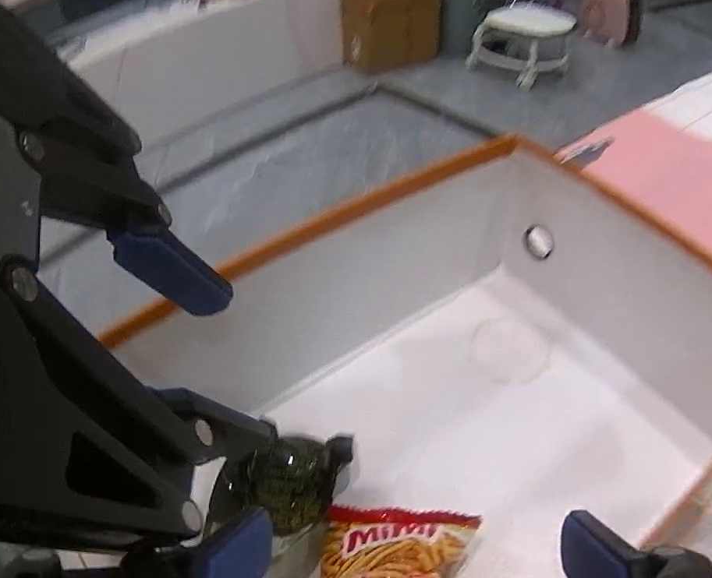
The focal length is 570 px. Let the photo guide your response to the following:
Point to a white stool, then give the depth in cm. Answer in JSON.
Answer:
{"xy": [522, 31], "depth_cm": 145.4}

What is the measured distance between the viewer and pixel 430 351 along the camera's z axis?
14.61 inches

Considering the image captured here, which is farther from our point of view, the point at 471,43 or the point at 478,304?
the point at 471,43

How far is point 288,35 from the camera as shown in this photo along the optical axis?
60.15 inches

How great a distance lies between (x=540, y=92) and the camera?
152.2cm

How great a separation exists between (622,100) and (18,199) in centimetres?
170.3

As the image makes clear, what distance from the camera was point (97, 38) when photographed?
4.395 feet

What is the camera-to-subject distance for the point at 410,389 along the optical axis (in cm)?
35.2

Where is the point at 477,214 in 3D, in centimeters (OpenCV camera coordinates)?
(7.7, -4.9, 36.7)

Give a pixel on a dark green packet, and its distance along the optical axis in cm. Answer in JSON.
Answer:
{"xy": [292, 471], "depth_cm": 28.5}

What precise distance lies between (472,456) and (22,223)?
0.27 m

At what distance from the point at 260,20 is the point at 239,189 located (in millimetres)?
548

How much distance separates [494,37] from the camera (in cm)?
159.7

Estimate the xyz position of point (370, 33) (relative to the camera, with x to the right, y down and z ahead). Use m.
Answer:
(0.024, -0.725, 1.538)

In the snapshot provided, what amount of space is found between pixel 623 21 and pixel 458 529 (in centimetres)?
202.5

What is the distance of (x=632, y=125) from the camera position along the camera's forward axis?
587mm

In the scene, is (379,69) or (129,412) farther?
(379,69)

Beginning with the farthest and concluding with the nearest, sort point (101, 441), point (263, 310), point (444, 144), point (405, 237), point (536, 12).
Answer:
point (536, 12)
point (444, 144)
point (405, 237)
point (263, 310)
point (101, 441)

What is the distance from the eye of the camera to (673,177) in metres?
0.51
